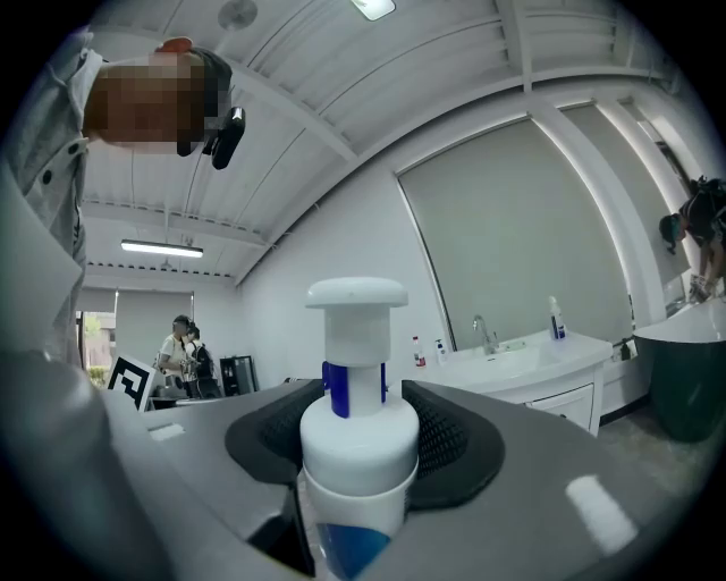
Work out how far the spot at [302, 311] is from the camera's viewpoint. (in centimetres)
Approximately 192.2 centimetres.
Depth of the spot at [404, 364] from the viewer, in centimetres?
121.7 centimetres from the camera.
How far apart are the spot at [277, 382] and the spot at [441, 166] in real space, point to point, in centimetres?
~333.7 centimetres
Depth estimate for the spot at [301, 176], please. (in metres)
Depth: 1.595 metres.
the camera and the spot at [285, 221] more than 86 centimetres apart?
Yes
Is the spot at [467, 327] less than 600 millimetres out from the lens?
No
